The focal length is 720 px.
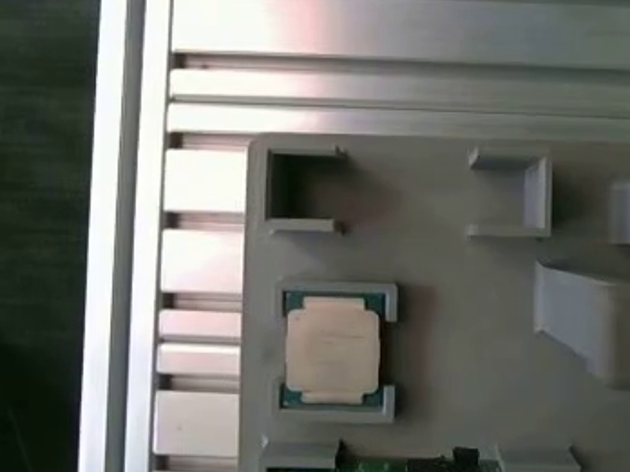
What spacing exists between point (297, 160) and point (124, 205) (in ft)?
0.30

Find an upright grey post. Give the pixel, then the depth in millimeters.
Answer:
(605,317), 203 millimeters

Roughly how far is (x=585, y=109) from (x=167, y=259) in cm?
22.1

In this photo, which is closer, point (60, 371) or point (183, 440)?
point (183, 440)

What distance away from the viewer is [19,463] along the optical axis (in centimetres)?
127.6

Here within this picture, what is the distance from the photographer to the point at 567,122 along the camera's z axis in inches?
13.49

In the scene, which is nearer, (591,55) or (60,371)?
(591,55)

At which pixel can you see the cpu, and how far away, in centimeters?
(330, 348), 33.6 centimeters

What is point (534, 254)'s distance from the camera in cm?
33.9

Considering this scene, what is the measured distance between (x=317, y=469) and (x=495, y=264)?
0.412ft

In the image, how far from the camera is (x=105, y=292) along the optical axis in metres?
0.37

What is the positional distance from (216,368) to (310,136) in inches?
4.86

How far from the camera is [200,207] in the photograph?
366 millimetres

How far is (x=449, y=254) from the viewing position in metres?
0.34

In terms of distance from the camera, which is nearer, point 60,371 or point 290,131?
point 290,131

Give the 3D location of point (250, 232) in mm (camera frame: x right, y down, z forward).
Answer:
(-30, -2, 356)

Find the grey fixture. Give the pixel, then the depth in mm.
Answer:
(442,364), 345 mm

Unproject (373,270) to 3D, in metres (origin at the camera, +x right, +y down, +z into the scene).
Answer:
(0.029, 0.016, 0.348)

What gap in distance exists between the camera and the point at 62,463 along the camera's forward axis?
1.27 metres

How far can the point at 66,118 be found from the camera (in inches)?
50.31
